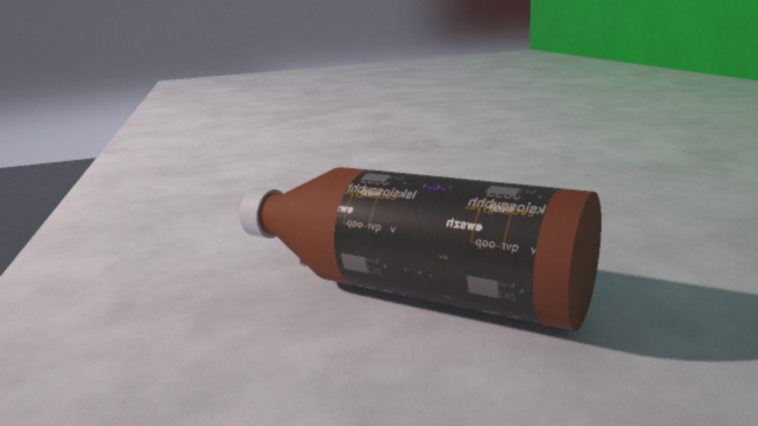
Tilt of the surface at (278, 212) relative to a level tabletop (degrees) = 65
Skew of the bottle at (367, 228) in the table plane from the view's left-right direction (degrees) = 30
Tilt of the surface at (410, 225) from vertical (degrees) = 32
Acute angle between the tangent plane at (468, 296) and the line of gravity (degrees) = 26
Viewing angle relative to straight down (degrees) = 71
